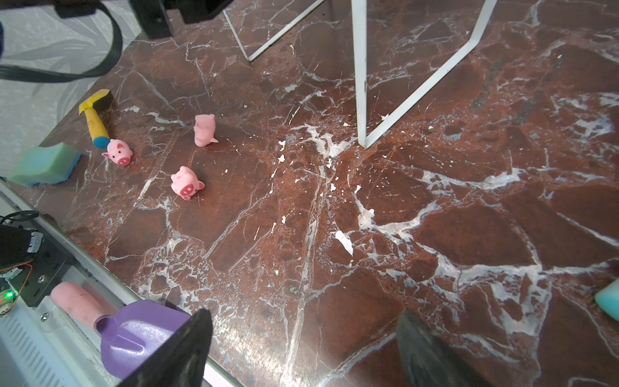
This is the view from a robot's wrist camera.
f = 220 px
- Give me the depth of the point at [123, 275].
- Roughly 11.2 in
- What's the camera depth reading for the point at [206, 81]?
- Roughly 16.4 in
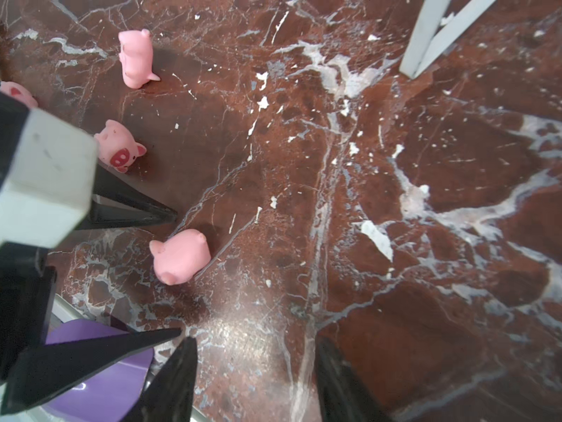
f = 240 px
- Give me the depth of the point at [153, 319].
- Roughly 7.0 in
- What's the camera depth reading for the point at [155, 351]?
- Roughly 6.8 in
